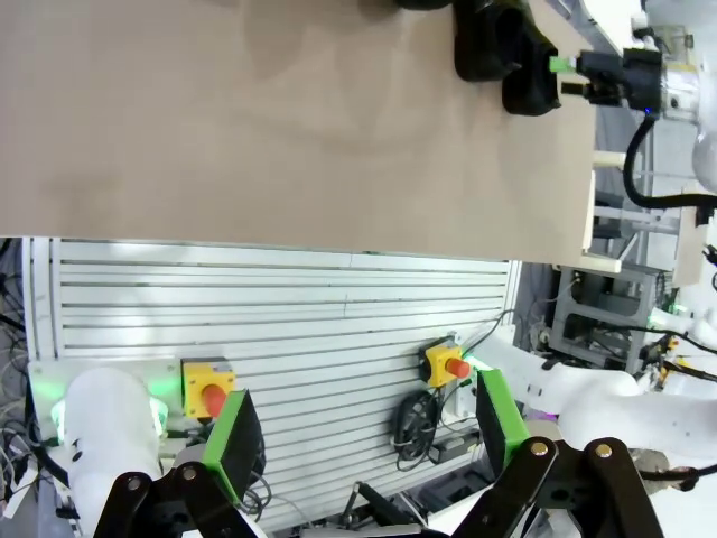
Q1. Camera-to-pixel (272, 150) range?
a) 441 centimetres
b) 97 centimetres
c) 207 centimetres
d) 45 centimetres
A1. d

Q2. Estimate how far from the lens pixel (585, 385) is.
a) 118 centimetres
b) 71 centimetres
A2. b

Q3. Pixel (169, 386) vs pixel (361, 372), which is nearer the lens?
a) pixel (169, 386)
b) pixel (361, 372)
A3. a

Q4. What's the distance from my viewpoint to pixel (446, 444)?
a) 95 centimetres
b) 51 centimetres
A4. a

